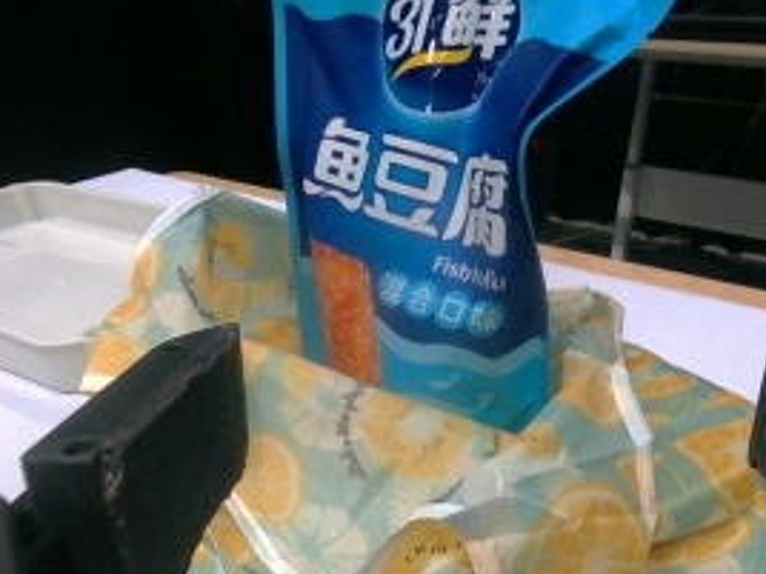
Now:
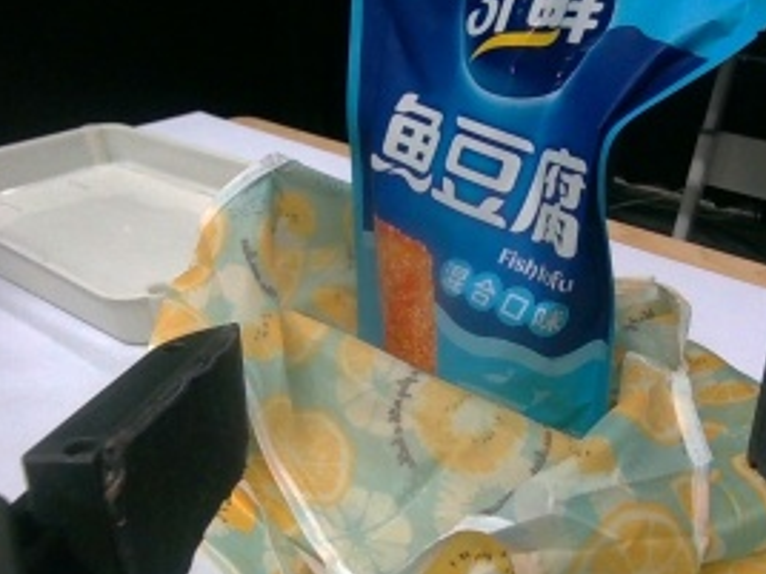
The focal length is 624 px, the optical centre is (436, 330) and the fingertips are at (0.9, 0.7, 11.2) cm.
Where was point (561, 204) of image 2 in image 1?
[487, 206]
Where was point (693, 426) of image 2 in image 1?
[633, 411]
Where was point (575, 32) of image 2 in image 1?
[487, 49]
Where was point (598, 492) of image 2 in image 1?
[546, 474]
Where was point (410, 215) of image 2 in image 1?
[345, 234]
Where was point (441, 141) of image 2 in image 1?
[370, 159]
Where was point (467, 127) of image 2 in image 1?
[393, 143]
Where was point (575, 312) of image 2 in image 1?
[511, 310]
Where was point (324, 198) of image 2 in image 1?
[259, 227]
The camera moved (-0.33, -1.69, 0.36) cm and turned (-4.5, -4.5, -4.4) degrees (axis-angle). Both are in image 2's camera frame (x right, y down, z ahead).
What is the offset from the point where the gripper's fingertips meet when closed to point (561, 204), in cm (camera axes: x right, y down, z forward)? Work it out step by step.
Same point in image 1: (487, 206)
Lens distortion: small
Without the rotation = (487, 206) rotated by (4.5, 4.5, 4.4) degrees = (550, 159)
Shift in y = 159 - 204 = -45 px
Pixels from centre = 159 - 330 = -171 px
Depth = (focal length * move down - pixels from centre * move ahead) / shift = (624 * (-1.69) - (-171) * 0.36) / (-45) = (-1054.56 - (-61.56)) / (-45) = -993 / (-45) = 22.1 cm
Right of the camera = (x - centre x) * depth / focal length = (561 - 436) * 22.1 / 624 = 4.4 cm
Down from the camera = (y - centre y) * depth / focal length = (204 - 330) * 22.1 / 624 = -4.5 cm
Offset = (right, down, depth) - fingertips = (4.4, -4.5, 22.1) - (0.9, 0.7, 11.2) = (3.5, -5.2, 10.9) cm
Between the fingers? no
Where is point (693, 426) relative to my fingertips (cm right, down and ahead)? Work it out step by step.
Same point in image 1: (633, 411)
Lens distortion: small
Without the rotation = (633, 411) rotated by (4.5, 4.5, 4.4) degrees = (681, 380)
Shift in y = 380 - 426 = -46 px
Pixels from centre = 380 - 330 = 50 px
Depth = (focal length * move down - pixels from centre * move ahead) / shift = (624 * (-1.69) - 50 * 0.36) / (-46) = (-1054.56 - 18) / (-46) = -1072.56 / (-46) = 23.3 cm
Right of the camera = (x - centre x) * depth / focal length = (693 - 436) * 23.3 / 624 = 9.6 cm
Down from the camera = (y - centre y) * depth / focal length = (426 - 330) * 23.3 / 624 = 3.6 cm
Offset = (right, down, depth) - fingertips = (9.6, 3.6, 23.3) - (0.9, 0.7, 11.2) = (8.7, 2.9, 12.1) cm
Between the fingers? no
